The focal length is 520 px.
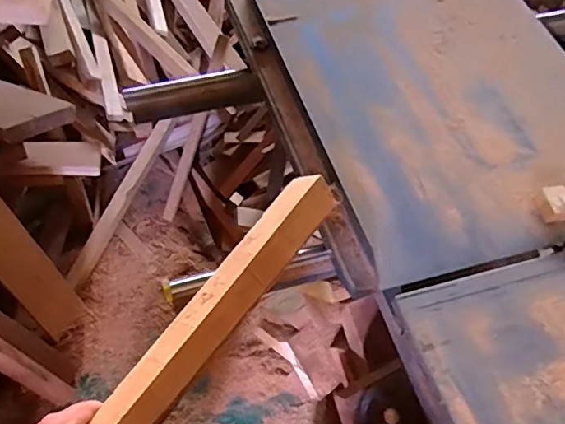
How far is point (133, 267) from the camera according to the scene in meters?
1.484

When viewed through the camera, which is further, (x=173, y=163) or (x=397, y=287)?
(x=173, y=163)

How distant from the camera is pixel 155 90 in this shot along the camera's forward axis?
100.6 cm

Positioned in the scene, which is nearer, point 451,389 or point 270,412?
point 451,389

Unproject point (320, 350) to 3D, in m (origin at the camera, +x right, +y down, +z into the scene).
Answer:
(0.082, 0.315, 1.164)

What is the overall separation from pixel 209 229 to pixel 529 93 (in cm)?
89.7

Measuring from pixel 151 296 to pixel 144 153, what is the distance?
463 millimetres

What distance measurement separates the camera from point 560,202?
2.921ft

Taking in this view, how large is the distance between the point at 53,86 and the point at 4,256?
1.802 ft

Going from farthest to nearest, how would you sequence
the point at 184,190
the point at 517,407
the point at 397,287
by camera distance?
1. the point at 184,190
2. the point at 397,287
3. the point at 517,407

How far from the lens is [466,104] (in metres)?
1.030

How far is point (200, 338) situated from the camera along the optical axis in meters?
0.561

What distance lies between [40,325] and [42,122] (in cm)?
53.9

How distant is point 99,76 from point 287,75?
707mm

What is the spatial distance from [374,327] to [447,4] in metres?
0.707

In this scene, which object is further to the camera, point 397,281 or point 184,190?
point 184,190

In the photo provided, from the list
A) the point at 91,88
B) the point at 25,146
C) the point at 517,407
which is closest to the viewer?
the point at 517,407

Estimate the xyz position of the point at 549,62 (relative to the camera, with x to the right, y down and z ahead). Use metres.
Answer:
(0.530, -0.294, 1.125)

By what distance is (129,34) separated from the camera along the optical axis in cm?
168.3

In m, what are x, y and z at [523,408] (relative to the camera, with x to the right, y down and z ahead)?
(0.322, 0.267, 0.715)

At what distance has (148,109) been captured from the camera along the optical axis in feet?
3.350

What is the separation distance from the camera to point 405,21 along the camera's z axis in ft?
3.714

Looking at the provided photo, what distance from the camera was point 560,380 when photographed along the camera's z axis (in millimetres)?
764
